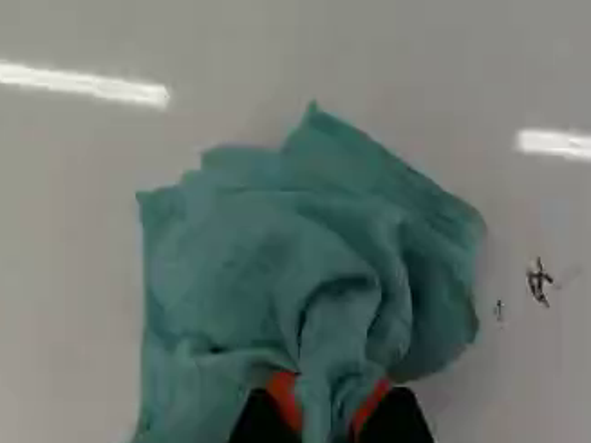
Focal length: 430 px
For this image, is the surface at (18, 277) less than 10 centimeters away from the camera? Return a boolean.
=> False
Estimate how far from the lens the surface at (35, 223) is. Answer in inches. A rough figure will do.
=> Approx. 10 inches
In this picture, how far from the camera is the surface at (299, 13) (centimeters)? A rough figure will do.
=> Approx. 26 centimeters
